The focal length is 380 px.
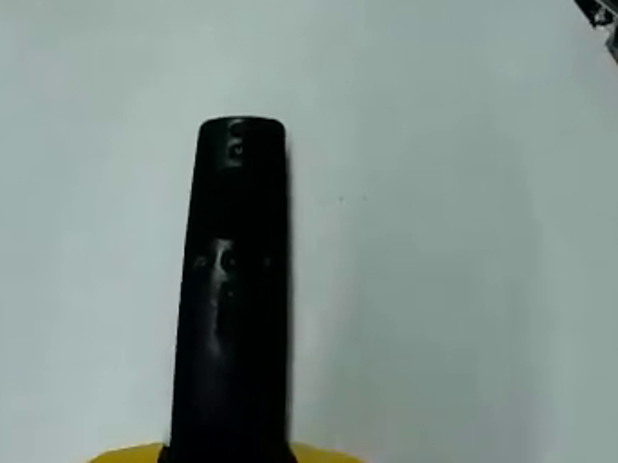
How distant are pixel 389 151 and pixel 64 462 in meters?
0.20

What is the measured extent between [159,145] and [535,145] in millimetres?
214

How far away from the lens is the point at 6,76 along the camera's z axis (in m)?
0.18

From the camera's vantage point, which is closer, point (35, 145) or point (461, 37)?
point (35, 145)

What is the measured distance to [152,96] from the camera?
0.18m

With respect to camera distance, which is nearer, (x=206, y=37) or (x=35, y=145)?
(x=35, y=145)

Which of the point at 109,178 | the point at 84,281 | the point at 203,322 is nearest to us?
the point at 203,322

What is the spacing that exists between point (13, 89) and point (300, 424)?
24.5 centimetres

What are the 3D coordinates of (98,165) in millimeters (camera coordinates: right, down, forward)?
(-97, -33, 157)

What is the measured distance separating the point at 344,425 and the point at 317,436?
0.01m

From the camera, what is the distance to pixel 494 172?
0.612 ft

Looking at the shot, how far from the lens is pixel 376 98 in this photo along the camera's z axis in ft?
0.64

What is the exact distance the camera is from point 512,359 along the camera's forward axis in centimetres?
14.6

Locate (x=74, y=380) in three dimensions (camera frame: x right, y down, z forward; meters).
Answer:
(-0.087, 0.057, 0.117)

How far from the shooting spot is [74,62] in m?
0.19

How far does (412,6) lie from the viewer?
0.25 m

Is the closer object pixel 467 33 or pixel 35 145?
pixel 35 145

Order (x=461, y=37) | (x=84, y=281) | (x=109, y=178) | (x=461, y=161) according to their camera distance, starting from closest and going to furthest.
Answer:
(x=84, y=281) < (x=109, y=178) < (x=461, y=161) < (x=461, y=37)

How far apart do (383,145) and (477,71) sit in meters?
0.11

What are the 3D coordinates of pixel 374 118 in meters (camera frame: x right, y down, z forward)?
(0.035, -0.057, 0.188)

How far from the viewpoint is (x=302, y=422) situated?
0.13 m

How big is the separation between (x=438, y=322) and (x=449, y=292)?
0.57 inches

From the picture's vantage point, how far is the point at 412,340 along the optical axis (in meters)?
0.14
